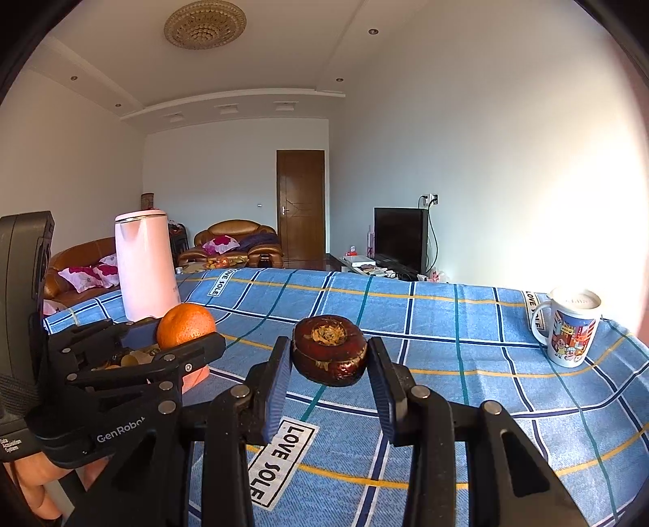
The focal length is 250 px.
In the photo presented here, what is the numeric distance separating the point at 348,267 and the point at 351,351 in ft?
7.429

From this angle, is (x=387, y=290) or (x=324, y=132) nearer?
(x=387, y=290)

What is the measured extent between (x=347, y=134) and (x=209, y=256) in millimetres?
2599

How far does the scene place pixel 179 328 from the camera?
0.140 meters

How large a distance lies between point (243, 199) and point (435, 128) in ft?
11.250

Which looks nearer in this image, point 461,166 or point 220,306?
point 220,306

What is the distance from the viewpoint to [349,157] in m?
3.173

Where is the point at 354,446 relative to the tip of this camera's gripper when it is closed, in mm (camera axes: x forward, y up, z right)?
(45, -103, 22)

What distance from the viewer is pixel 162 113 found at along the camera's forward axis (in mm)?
2653

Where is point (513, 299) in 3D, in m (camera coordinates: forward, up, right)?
(0.340, -0.035, 0.319)

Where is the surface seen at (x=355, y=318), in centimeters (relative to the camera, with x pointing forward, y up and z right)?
(38.7, -6.1, 4.5)

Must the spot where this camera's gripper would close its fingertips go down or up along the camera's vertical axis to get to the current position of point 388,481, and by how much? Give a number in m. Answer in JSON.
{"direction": "down", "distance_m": 0.112}

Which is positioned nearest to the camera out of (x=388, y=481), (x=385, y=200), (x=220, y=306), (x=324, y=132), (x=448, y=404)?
(x=448, y=404)

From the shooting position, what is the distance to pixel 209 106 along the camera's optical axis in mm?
2875

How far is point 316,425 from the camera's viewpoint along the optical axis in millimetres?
198

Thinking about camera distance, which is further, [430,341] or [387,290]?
[387,290]

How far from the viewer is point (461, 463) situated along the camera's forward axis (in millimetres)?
137

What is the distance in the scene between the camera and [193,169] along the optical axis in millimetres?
3587

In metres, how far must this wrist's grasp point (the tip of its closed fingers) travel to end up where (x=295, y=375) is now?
0.166

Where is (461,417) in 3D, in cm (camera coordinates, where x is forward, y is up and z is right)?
(6.5, -4.6, 4.5)

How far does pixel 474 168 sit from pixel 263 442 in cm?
154.5

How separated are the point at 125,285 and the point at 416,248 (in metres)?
1.580

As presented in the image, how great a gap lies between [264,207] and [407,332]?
165.14 inches

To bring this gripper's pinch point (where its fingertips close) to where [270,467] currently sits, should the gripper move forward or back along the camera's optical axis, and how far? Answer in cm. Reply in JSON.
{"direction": "forward", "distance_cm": 2.1}

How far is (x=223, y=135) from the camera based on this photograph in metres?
3.573

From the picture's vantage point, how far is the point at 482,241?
1.186 m

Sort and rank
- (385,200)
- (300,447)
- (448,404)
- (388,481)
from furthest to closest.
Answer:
1. (385,200)
2. (300,447)
3. (388,481)
4. (448,404)
